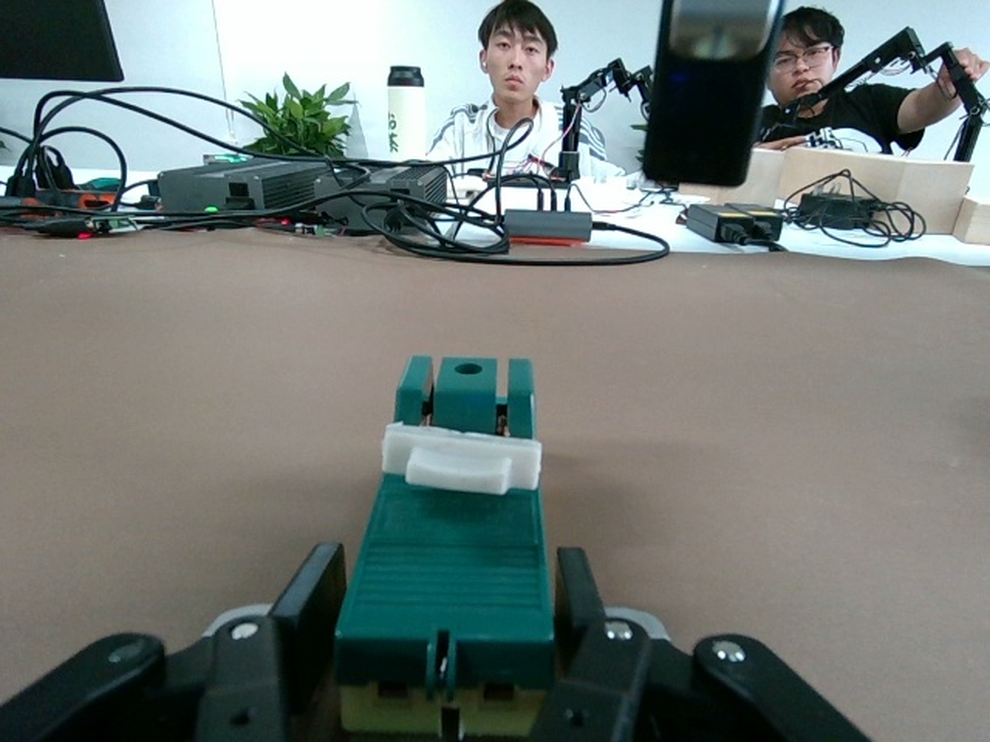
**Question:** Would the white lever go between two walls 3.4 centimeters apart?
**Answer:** yes

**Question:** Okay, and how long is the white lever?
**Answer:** The object referred to as the white lever is roughly 3.8 centimeters long.

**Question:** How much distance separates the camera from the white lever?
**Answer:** By my estimate, the white lever is 14.1 centimeters from the camera.

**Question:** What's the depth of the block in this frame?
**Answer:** From the lens, the block is about 13.9 centimeters away.

